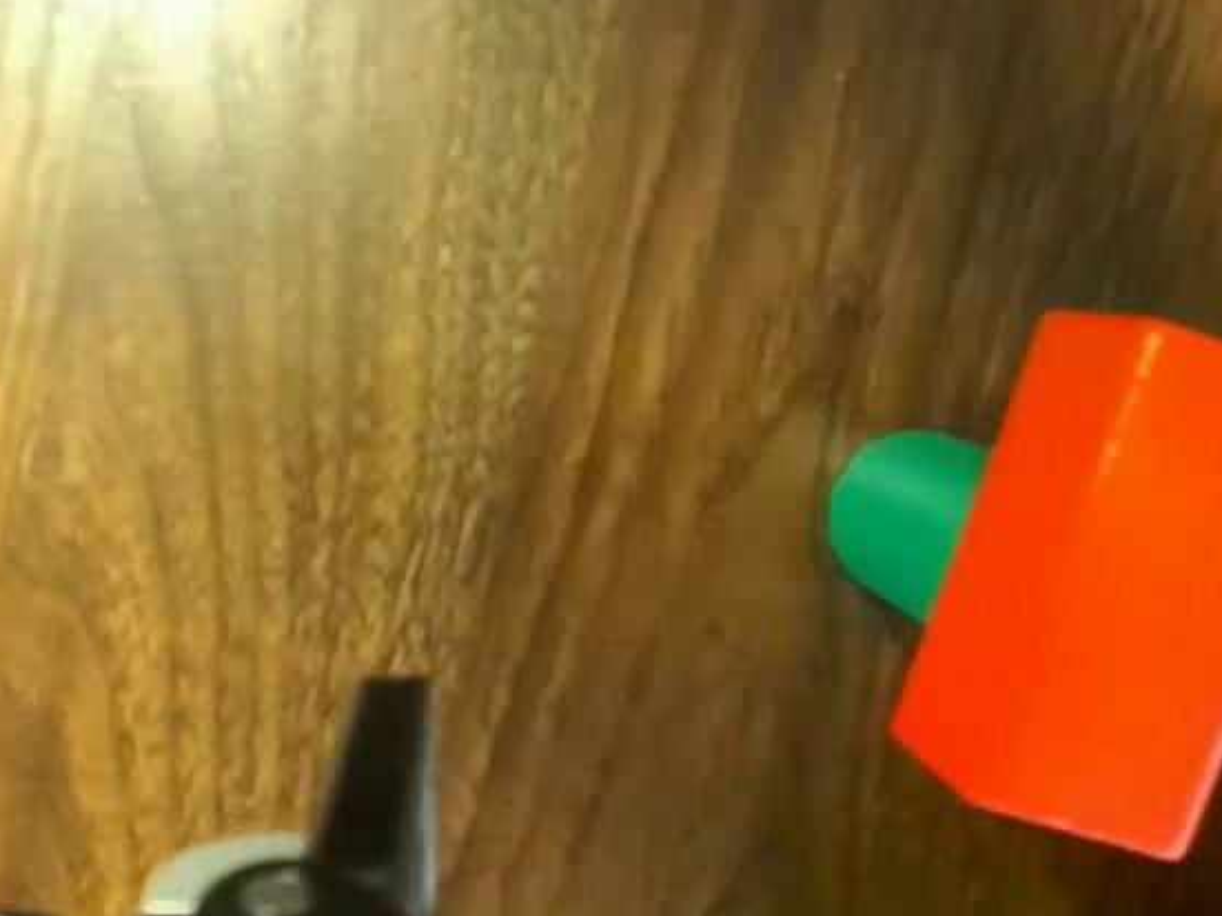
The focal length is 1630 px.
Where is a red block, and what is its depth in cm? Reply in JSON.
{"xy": [1174, 444], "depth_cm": 18.7}
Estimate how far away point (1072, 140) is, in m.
0.27
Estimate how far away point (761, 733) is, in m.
0.28
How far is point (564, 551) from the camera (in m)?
0.27
